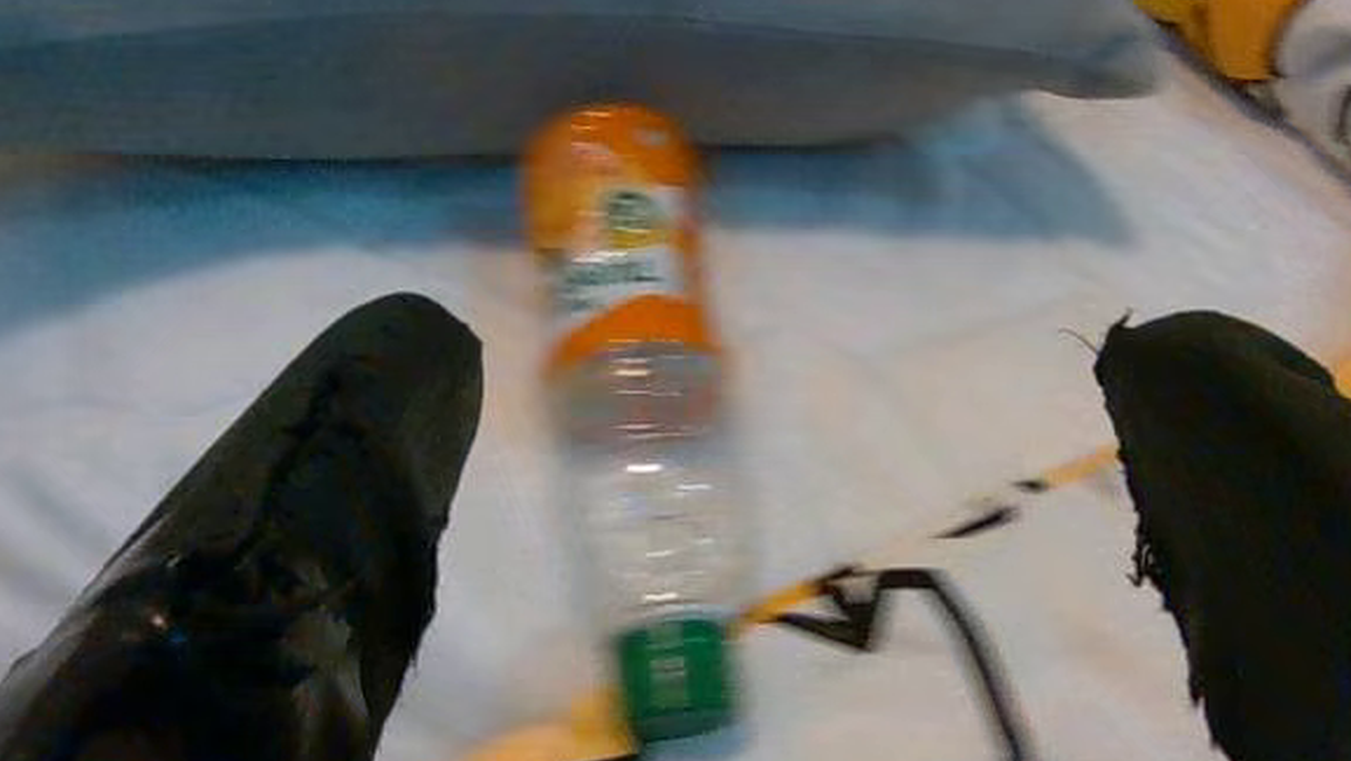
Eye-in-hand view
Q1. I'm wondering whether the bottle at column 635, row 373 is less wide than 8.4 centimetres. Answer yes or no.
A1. Yes

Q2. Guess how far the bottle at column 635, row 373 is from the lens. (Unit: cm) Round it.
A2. It's 26 centimetres away.

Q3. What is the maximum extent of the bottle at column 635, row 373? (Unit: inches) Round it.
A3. Roughly 7 inches.

